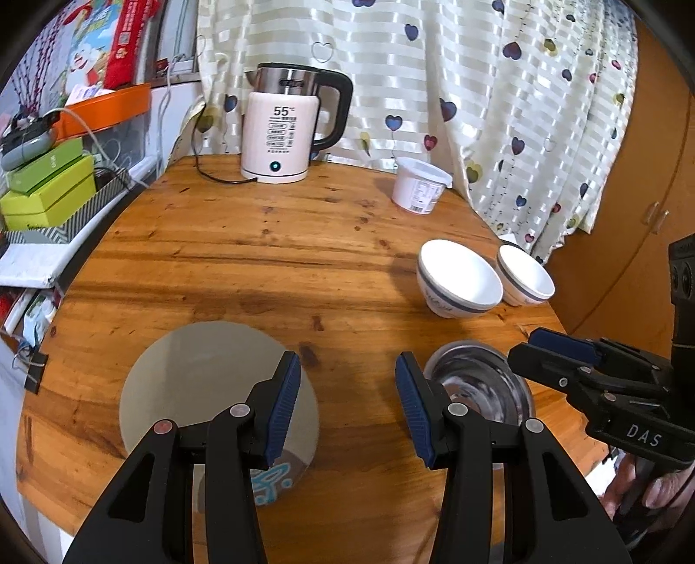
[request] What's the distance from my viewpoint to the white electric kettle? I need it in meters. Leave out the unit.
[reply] 0.403
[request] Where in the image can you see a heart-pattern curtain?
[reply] (x=478, y=87)
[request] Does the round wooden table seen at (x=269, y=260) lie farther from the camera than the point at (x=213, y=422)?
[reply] Yes.
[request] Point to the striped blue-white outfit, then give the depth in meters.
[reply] Can't see any striped blue-white outfit.
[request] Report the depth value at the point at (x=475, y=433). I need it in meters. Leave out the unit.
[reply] 0.063
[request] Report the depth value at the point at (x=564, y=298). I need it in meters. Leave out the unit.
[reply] 0.840
